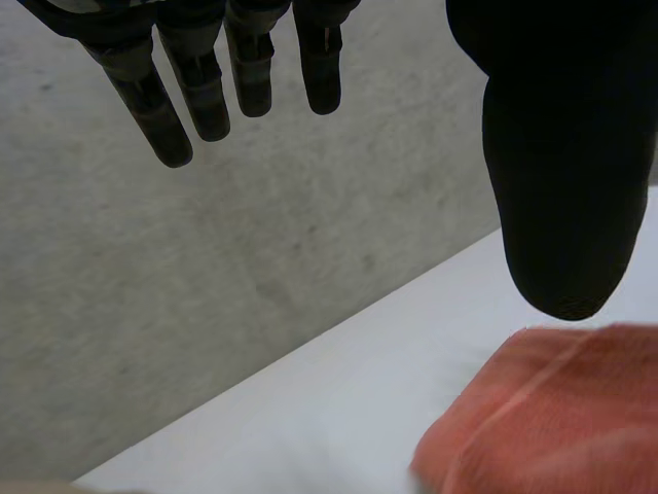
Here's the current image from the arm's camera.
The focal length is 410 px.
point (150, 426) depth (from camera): 572 mm
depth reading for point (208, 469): 414 mm
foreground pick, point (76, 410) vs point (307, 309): Point (76, 410)
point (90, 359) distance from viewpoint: 545 mm
